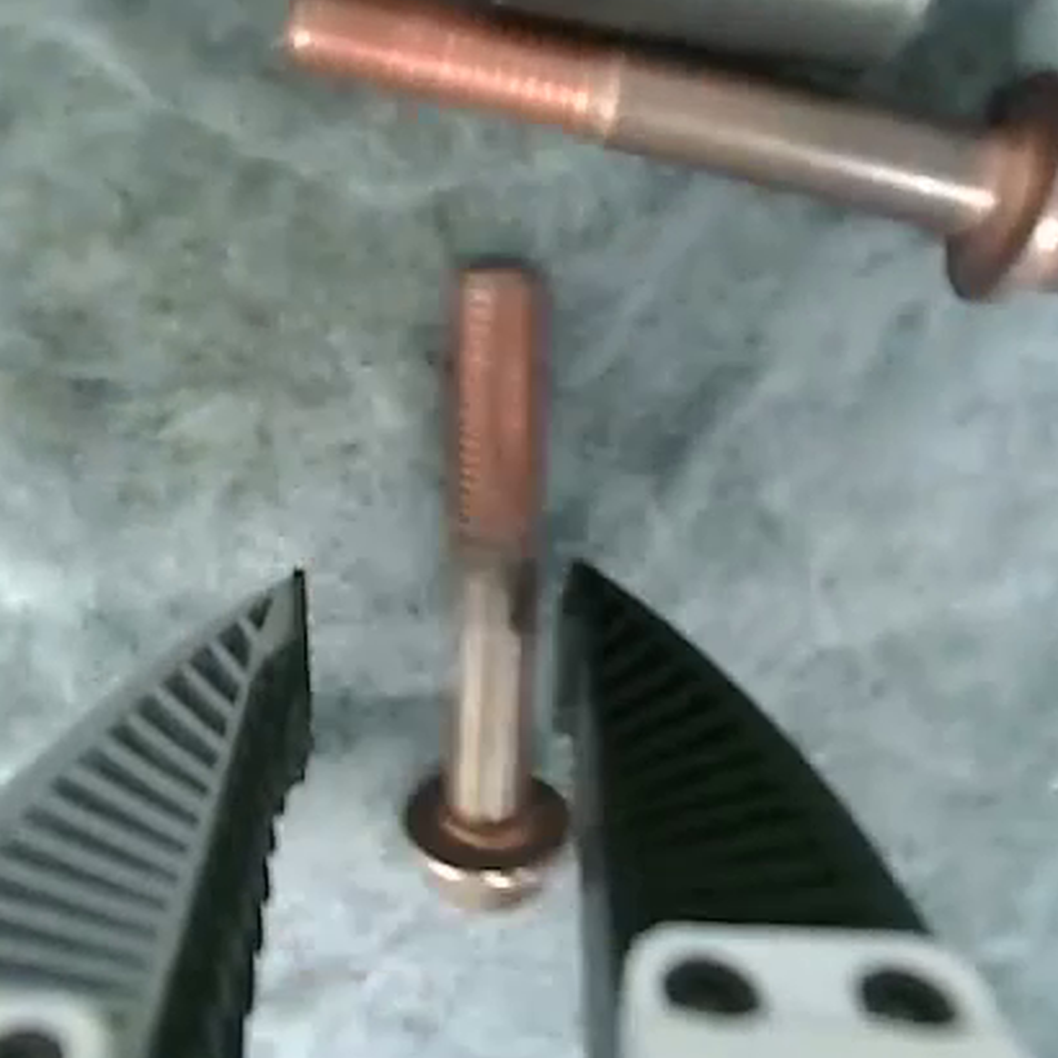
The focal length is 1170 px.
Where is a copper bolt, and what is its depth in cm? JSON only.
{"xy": [486, 824], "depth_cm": 13.4}
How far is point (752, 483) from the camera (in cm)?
12.8
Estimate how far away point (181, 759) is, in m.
0.101
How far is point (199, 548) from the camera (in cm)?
13.6
